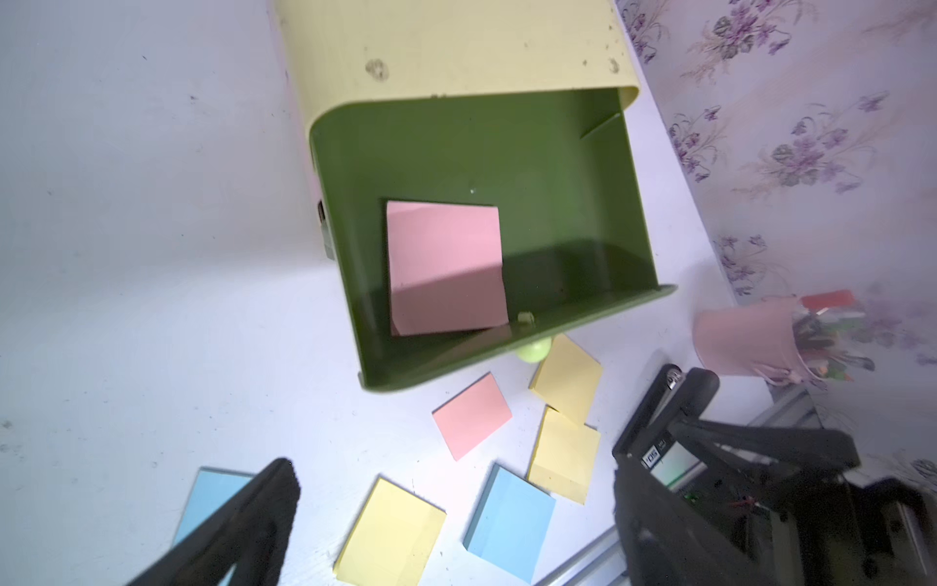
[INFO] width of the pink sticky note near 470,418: 2.1 inches.
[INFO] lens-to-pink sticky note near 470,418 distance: 13.8 inches.
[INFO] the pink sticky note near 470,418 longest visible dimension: 3.0 inches.
